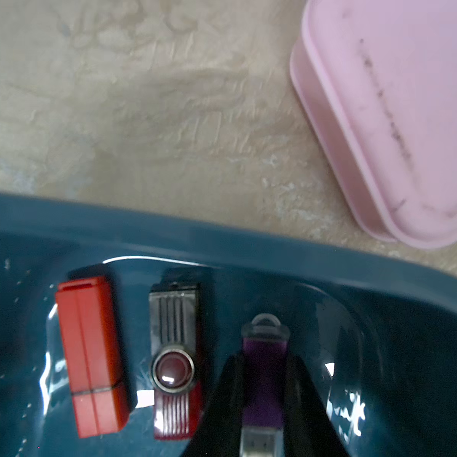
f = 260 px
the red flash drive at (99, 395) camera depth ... 9.6 cm.
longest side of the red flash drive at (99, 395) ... 5.5 cm.
